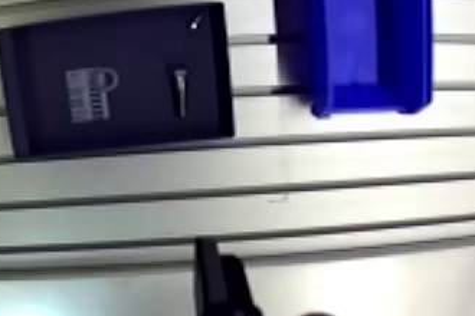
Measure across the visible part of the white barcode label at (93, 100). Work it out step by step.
Real span: about 5.0 cm
Edge pixels: (91, 67), (95, 119)
Span in pixels = sqrt((95 - 91)^2 + (119 - 67)^2) = 52 px
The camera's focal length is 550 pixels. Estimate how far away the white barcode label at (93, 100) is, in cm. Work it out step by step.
Depth = focal length * real span / span in pixels = 550 * 5.0 / 52 = 52.9 cm
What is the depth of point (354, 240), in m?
0.57
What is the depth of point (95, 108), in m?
0.52
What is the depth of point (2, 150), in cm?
54.5
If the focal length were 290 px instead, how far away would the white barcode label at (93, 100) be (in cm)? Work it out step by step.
Depth = focal length * real span / span in pixels = 290 * 5.0 / 52 = 27.9 cm
